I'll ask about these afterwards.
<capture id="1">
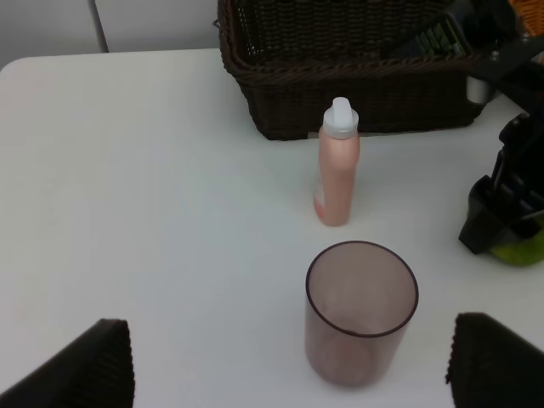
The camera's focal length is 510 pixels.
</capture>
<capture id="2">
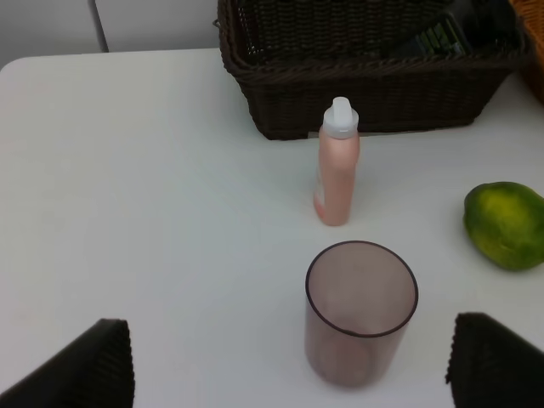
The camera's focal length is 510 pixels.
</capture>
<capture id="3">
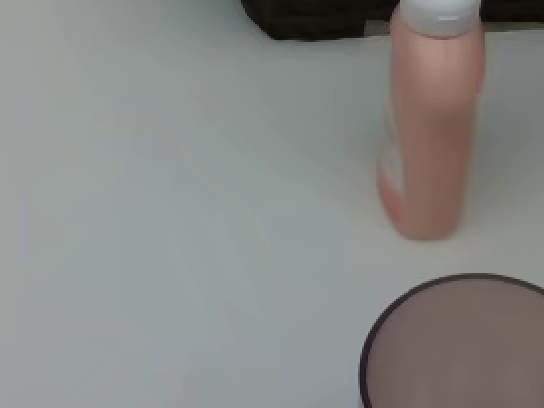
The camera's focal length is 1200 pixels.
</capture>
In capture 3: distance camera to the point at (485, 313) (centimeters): 34.7
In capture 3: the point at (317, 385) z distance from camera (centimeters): 42.9
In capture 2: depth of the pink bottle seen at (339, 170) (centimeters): 41.9
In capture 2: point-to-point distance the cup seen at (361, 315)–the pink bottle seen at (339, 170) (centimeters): 11.6
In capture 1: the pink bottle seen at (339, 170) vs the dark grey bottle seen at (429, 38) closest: pink bottle
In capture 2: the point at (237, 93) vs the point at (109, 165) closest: point at (109, 165)
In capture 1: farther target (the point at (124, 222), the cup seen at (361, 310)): point at (124, 222)
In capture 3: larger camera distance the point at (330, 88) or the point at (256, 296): point at (330, 88)
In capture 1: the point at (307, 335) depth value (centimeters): 35.6
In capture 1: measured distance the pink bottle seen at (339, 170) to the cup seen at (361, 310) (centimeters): 11.3
